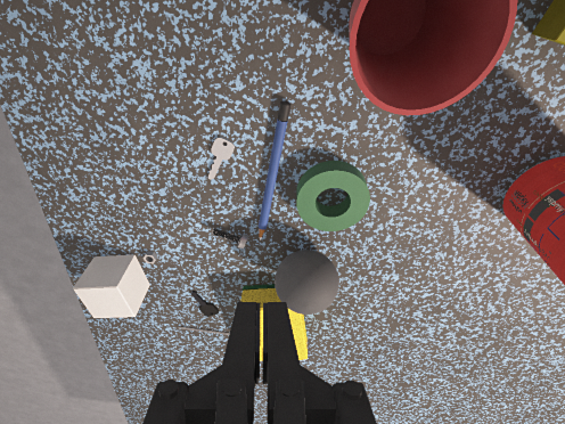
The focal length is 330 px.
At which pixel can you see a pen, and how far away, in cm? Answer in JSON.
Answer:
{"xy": [273, 164], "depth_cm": 29.8}

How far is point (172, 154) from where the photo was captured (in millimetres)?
304

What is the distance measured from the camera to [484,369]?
0.488 m

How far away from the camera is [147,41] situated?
0.828 feet

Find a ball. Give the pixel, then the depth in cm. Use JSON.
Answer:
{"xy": [306, 282], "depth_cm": 31.3}

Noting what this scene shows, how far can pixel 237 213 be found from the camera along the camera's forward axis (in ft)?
1.115

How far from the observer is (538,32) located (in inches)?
9.45

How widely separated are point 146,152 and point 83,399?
7.741 feet

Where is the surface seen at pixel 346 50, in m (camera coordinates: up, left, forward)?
(0.117, -0.046, 0.254)

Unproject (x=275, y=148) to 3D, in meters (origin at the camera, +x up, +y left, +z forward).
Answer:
(0.054, 0.007, 0.290)

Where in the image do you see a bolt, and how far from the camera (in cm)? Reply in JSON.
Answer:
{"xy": [231, 237], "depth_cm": 34.4}

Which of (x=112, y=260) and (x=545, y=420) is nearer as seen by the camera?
(x=112, y=260)

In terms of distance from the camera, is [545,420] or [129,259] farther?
[545,420]

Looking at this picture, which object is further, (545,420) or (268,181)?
(545,420)

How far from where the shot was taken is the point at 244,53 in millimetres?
256

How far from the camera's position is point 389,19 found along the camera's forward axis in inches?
9.42

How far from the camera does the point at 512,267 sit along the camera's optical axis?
1.217 feet

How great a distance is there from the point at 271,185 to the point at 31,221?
49.25 inches

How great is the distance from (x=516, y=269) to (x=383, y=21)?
0.984 feet

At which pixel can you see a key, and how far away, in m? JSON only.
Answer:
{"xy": [220, 154], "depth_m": 0.299}

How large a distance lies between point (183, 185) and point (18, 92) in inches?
5.97

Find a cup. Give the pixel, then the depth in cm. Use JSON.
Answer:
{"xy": [431, 30], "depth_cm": 22.9}
